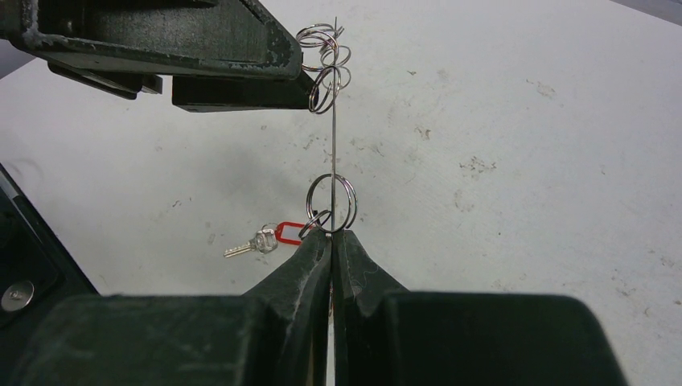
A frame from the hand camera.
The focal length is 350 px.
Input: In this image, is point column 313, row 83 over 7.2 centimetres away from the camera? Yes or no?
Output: Yes.
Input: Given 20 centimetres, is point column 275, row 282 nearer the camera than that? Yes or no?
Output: Yes.
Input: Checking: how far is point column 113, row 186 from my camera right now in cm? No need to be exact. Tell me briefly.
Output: 39 centimetres or so.
